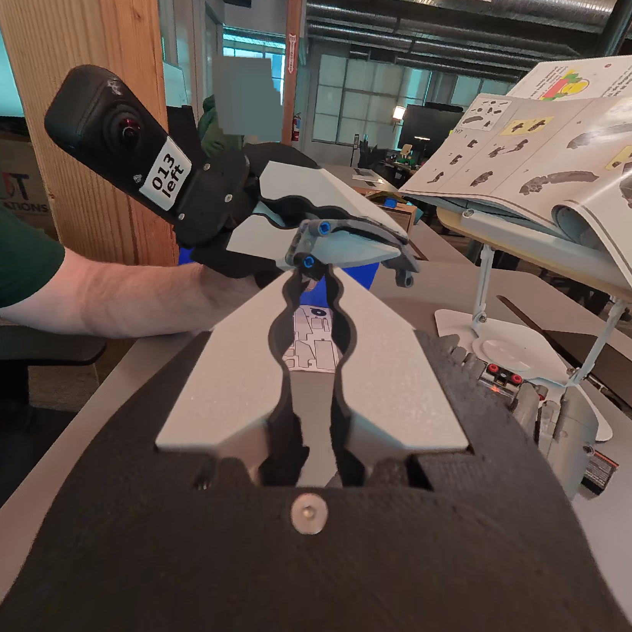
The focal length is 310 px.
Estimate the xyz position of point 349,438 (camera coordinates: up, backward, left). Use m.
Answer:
(-0.029, -0.075, -0.008)

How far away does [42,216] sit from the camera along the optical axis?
2224 mm

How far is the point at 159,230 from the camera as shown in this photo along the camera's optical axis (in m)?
0.668

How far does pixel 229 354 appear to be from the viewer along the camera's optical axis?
0.086 meters

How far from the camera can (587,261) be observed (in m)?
0.287

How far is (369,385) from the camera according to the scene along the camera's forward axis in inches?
3.06

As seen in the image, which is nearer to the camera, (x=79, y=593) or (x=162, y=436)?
(x=79, y=593)

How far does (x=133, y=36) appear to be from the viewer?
0.487 meters

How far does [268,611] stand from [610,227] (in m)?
0.339

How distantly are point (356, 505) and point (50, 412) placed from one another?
60.4 centimetres

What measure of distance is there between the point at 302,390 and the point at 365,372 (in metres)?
0.269

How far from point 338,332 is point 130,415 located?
0.210ft

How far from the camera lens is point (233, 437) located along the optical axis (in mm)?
66

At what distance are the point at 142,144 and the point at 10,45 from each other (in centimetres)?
56.0

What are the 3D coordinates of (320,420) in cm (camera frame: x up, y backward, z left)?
(-10.2, -31.0, -0.3)

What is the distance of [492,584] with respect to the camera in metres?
0.045

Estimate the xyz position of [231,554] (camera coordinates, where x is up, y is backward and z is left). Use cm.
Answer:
(-3.4, -4.7, 1.2)

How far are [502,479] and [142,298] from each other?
36.8 centimetres

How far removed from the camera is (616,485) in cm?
29.2
